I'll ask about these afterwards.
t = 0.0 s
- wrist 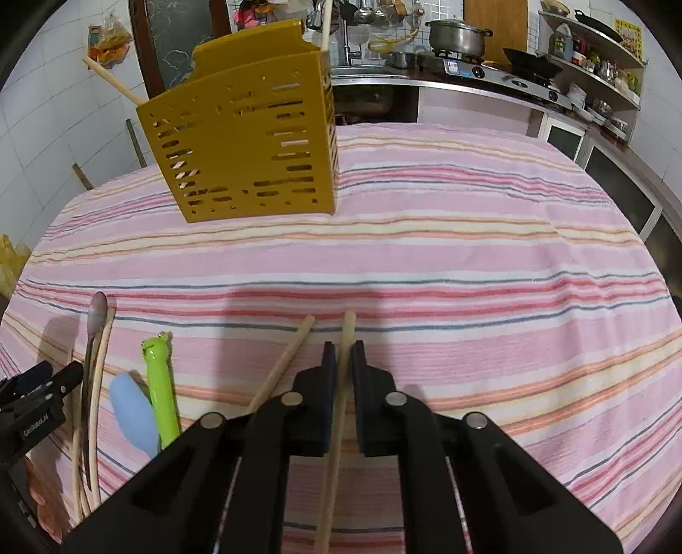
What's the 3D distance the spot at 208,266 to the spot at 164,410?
Approximately 0.109 m.
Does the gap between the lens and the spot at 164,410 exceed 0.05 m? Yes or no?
yes
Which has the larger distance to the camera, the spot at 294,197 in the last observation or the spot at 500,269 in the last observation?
That would be the spot at 294,197 in the last observation.
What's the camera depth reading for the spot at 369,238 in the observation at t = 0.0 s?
The spot at 369,238 in the observation at t = 0.0 s sits about 0.185 m away.
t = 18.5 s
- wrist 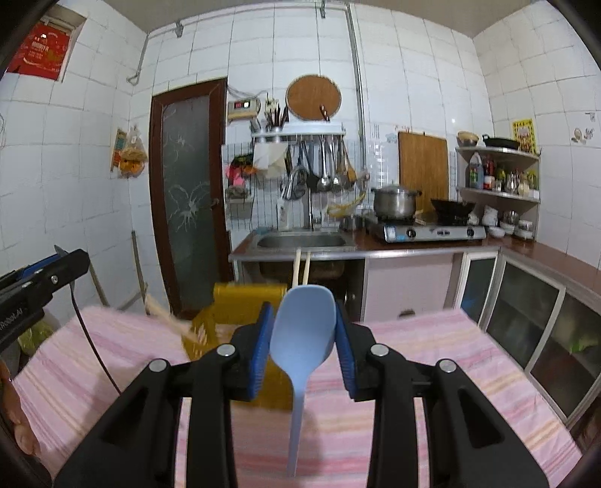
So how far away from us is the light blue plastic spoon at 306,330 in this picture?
The camera is 0.099 m from the light blue plastic spoon at 306,330.
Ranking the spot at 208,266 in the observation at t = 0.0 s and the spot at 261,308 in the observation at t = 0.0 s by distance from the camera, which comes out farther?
The spot at 208,266 in the observation at t = 0.0 s, I'd say.
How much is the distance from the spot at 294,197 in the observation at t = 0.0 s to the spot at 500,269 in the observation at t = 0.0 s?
Somewhere around 0.165 m.
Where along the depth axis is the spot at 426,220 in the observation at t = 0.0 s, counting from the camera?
Close to 0.193 m.
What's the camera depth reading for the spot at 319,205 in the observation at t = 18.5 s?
1.470 m or so.
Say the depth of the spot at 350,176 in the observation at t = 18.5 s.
1.407 m.
